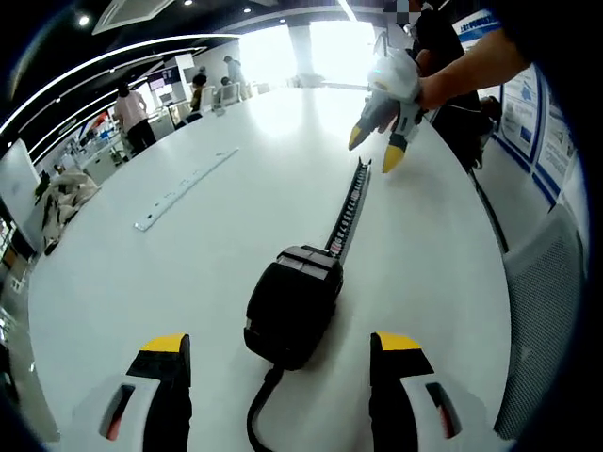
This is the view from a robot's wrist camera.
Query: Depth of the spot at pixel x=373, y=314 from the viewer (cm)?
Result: Looks like 16.5 centimetres.
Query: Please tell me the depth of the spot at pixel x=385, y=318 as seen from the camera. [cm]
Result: I'd estimate 16.1 centimetres.
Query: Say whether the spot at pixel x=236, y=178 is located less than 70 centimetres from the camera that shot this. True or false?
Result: true
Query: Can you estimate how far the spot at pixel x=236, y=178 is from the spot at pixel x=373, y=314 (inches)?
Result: Roughly 12.3 inches in a straight line.
